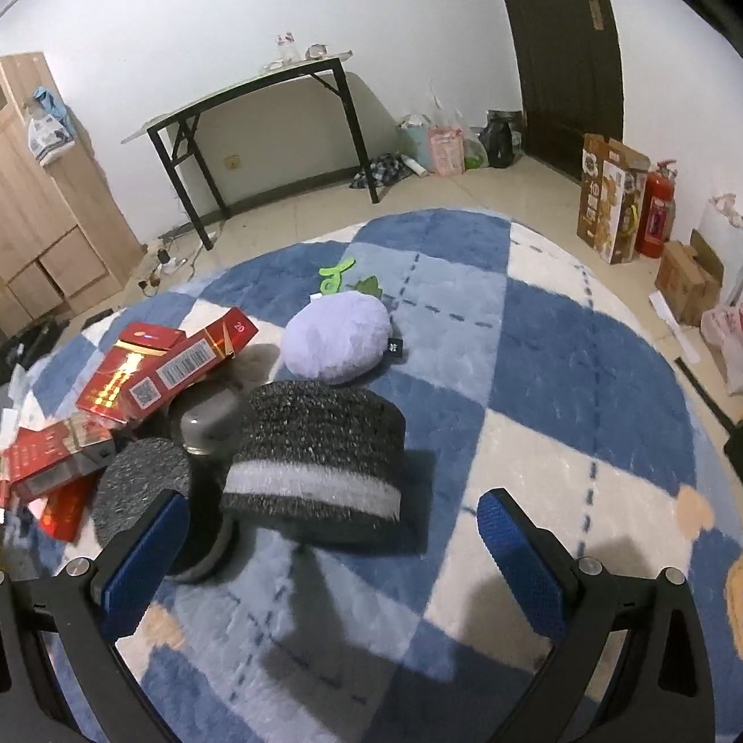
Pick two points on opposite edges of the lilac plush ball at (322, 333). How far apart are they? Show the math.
Real span ≈ 6.2 cm
Edges: (285, 326), (388, 346)
Span in pixels = √((388 − 285)² + (346 − 326)²) = 105 px
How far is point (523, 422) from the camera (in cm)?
15.9
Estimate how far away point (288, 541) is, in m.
0.167
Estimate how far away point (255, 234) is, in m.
1.499
